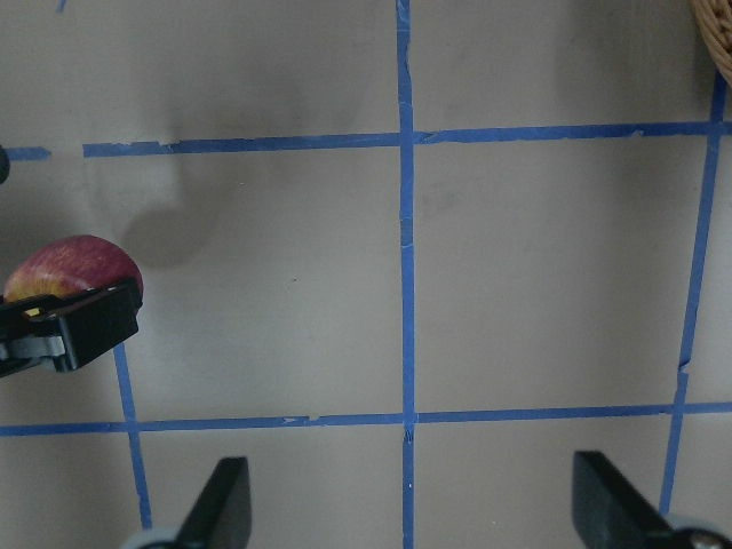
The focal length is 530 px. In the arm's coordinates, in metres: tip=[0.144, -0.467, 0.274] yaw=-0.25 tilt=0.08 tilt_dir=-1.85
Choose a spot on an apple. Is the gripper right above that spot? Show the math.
Apple: at (74, 263)
Spot straight below the gripper: (384, 279)
Gap right in the image ≈ -0.195 m
Gap up in the image ≈ 0.034 m
Image right, in the arm's axes = (cos(yaw), sin(yaw)) = (cos(-0.25), sin(-0.25)) = (0.969, -0.247)
Image up, in the arm's axes = (-sin(yaw), cos(yaw)) = (0.247, 0.969)
Move = gap right · image right + gap up · image up = -0.195 · (0.969, -0.247) + 0.034 · (0.247, 0.969) = (-0.181, 0.081) m
Target = tip + move = (0.144, -0.467) + (-0.181, 0.081) = (-0.037, -0.386) m
Distance to move = √((-0.181)² + 0.081²) = 0.198 m
Lined up (within 0.02 m)? 0.198 ≥ 0.02, so no
